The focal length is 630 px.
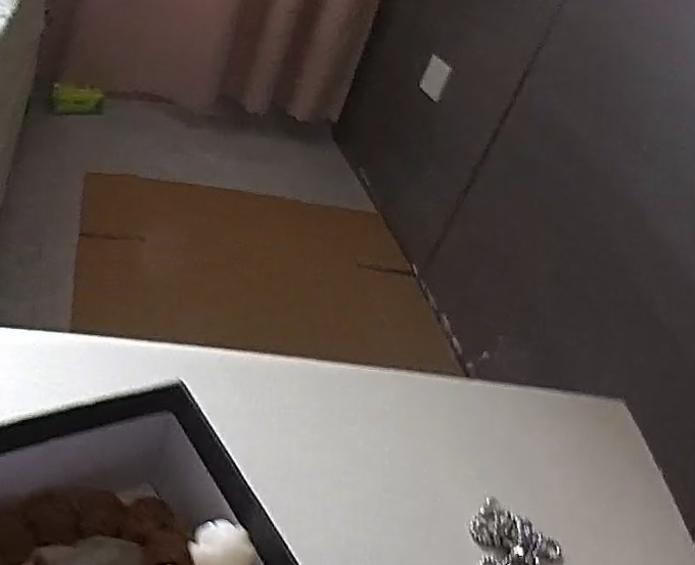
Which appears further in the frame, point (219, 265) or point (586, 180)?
point (219, 265)

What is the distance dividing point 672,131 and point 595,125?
0.486 ft

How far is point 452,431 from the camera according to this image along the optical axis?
314mm

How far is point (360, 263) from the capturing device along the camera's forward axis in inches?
49.67

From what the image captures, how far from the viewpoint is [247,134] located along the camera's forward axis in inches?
62.34

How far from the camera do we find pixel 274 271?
113.7 centimetres

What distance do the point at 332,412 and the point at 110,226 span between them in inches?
35.63

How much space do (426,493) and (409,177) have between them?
113.9 cm

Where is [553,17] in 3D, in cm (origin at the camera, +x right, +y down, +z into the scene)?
(36.2, -46.8, 97.9)

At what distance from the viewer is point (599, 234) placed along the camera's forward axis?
868mm

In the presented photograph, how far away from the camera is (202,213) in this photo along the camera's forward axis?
1211 millimetres

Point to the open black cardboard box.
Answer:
(55, 428)

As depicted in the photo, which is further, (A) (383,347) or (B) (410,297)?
(B) (410,297)

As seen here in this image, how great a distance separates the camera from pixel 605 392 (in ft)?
2.671

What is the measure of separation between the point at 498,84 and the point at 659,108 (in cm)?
38.3

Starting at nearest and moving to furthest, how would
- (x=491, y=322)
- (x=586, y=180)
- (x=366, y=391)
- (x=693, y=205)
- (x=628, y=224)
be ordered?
(x=366, y=391), (x=693, y=205), (x=628, y=224), (x=586, y=180), (x=491, y=322)

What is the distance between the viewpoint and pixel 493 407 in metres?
0.342

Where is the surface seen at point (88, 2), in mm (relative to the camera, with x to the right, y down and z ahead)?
(-545, -691, 1289)
